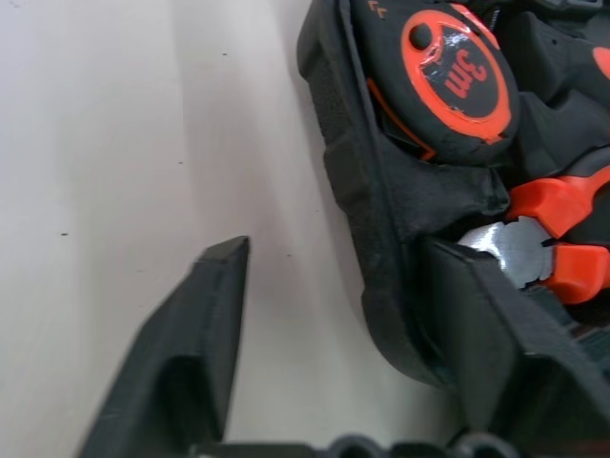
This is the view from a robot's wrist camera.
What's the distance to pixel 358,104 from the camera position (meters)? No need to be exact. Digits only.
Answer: 0.10
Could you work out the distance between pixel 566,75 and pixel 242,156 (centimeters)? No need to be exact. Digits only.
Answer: 13
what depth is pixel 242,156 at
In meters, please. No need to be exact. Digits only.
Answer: 0.12
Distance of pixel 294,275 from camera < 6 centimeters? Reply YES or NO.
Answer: NO
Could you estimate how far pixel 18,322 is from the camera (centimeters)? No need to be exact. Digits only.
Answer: 9
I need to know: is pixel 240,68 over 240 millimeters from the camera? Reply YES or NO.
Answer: NO
